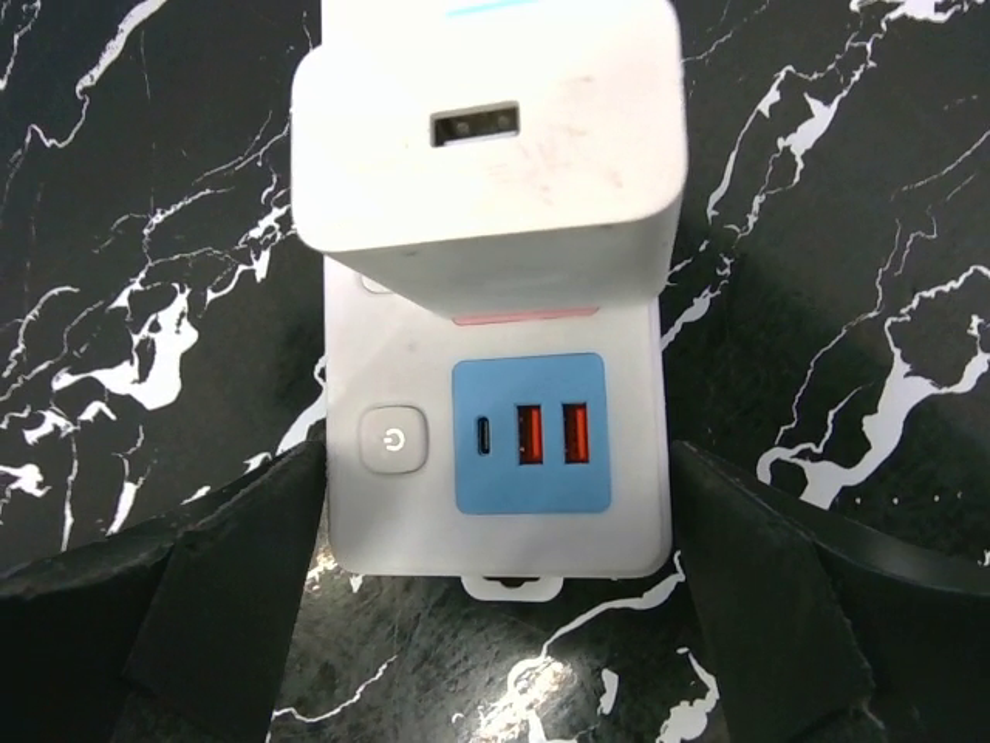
Q: To stop the white power strip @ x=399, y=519 from being pushed sideways into the white plug adapter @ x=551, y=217, which side of the white power strip should a stopper go on, left or right, as the camera sees it?
A: Right.
Q: If a cord tied at the lens exactly reached the white plug adapter, would it be too short for the white power strip?
A: Yes.
Q: In standard image pixel coordinates, would the check x(the white plug adapter) < x(the white power strip) pass?
A: No.
Q: If you crop this photo from the bottom edge upward, is the white power strip the last of the two to be cut away, compared with the white plug adapter?
A: No.
